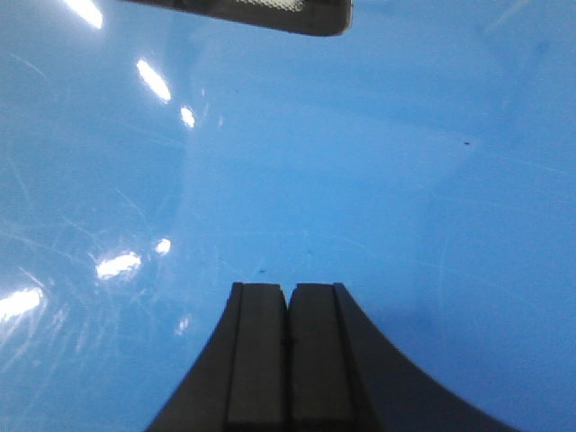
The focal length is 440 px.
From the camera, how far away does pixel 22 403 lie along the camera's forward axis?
0.191 metres

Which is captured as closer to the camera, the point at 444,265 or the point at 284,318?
the point at 284,318

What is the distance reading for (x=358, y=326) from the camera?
0.090 m

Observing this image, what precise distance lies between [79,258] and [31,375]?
2.24 inches

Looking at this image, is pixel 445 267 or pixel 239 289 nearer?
pixel 239 289

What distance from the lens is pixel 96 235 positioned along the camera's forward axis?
189mm

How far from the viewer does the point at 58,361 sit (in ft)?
0.651

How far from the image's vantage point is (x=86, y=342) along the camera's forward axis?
201 millimetres

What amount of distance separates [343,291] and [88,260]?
130 mm

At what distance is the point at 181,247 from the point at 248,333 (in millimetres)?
109

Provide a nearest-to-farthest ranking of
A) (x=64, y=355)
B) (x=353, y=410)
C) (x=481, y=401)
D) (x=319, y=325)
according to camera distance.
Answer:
(x=353, y=410) < (x=319, y=325) < (x=481, y=401) < (x=64, y=355)

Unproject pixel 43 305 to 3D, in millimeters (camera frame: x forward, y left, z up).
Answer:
(196, 106, -46)

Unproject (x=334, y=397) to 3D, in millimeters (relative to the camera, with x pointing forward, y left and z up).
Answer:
(74, -8, -32)

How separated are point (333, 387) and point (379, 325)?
0.347ft

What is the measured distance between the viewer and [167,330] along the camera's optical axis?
20.0 cm

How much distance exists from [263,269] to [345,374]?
10.8cm

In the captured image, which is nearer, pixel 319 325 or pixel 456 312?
pixel 319 325

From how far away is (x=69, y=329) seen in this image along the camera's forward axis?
0.653ft

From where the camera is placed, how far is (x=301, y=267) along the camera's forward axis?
0.598ft

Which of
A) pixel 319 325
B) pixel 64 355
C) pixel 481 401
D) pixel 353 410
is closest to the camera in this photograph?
pixel 353 410

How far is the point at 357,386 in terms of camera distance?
7.2 cm

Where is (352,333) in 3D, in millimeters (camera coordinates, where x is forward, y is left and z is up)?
(87, -13, -26)

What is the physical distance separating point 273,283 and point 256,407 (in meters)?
0.112
